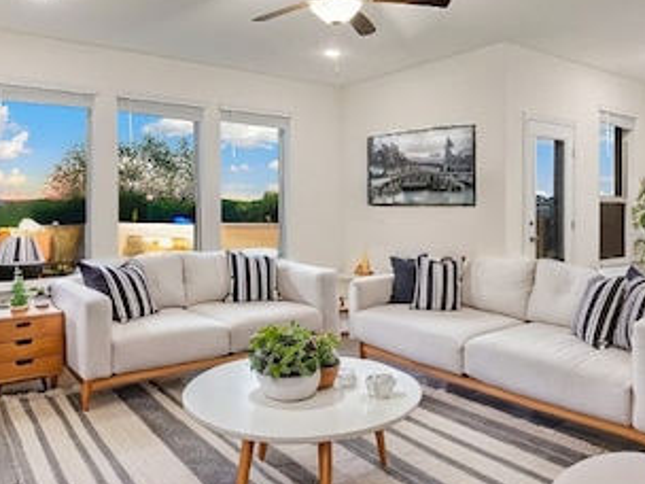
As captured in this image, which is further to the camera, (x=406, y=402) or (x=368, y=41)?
(x=368, y=41)

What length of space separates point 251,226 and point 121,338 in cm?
265

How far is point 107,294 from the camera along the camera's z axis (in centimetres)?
380

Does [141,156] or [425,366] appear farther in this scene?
[141,156]

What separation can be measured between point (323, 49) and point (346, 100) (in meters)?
1.44

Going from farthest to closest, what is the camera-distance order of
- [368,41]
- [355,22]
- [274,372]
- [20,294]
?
[368,41], [20,294], [355,22], [274,372]

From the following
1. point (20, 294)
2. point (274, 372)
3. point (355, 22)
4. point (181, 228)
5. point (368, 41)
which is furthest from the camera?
point (181, 228)

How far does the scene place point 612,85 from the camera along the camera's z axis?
5.77m

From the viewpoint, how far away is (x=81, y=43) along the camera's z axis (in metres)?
4.74

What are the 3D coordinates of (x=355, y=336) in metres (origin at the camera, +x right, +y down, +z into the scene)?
(0.25, 0.69, 4.09)

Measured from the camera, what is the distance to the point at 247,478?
7.49 feet

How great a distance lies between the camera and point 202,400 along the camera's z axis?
2439 mm

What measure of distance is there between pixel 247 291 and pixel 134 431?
5.26 feet

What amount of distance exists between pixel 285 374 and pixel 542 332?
1.76 metres

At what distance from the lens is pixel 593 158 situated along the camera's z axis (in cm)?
552

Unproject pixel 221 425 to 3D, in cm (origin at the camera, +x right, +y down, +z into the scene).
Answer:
(-38, 70, 218)

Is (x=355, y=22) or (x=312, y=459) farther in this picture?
(x=355, y=22)

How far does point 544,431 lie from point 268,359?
1569 millimetres

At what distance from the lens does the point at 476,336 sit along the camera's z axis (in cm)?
336

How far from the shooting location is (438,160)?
5.27 metres

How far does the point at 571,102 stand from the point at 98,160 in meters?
4.46

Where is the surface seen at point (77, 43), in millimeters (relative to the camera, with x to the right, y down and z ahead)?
(-2056, -1686, 4728)

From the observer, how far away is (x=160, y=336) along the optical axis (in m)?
3.56
